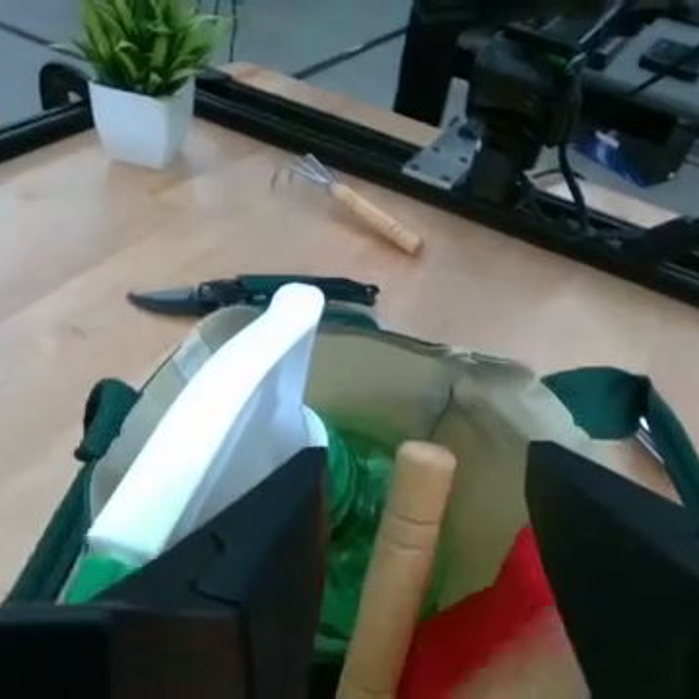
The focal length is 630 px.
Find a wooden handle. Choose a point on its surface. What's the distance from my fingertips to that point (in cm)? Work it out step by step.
Where the fingertips would meet: at (422, 466), depth: about 11.0 cm
Wooden handle: at (400, 569), depth: about 16.9 cm
Forward = object depth - fingertip depth = 16.9 - 11.0 = 5.9 cm
Right of the fingertips: about 0.0 cm
Down from the fingertips: about 3.8 cm
Distance = sqrt(forward^2 + right^2 + down^2) = sqrt(5.9^2 + 0.0^2 + 3.8^2) = 7.0 cm
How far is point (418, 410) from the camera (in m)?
0.214
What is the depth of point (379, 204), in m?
0.570
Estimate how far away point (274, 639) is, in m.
0.071
